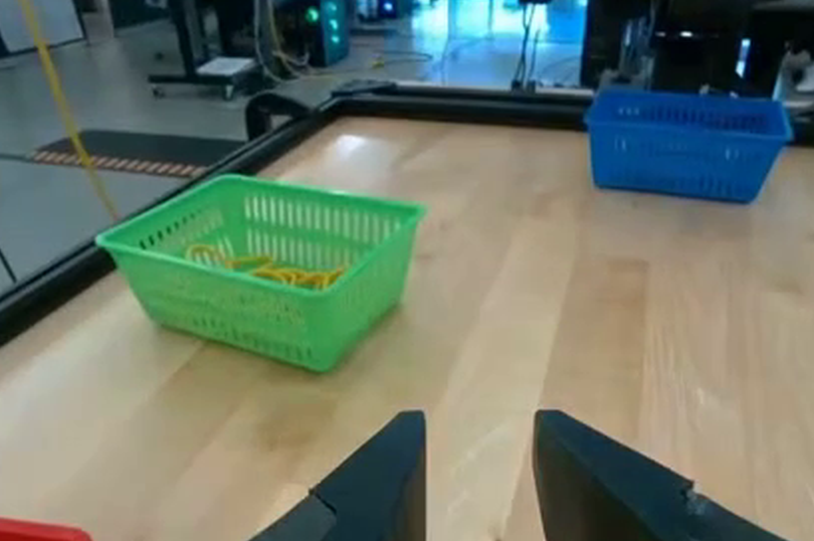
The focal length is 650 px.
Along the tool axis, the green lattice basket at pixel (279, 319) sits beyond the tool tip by 0.204 meters.
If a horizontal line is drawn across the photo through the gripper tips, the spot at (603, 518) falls below it.
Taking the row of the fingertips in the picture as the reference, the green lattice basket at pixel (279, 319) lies above it.
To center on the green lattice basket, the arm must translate left.
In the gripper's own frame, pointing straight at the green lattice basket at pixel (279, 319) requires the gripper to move down.
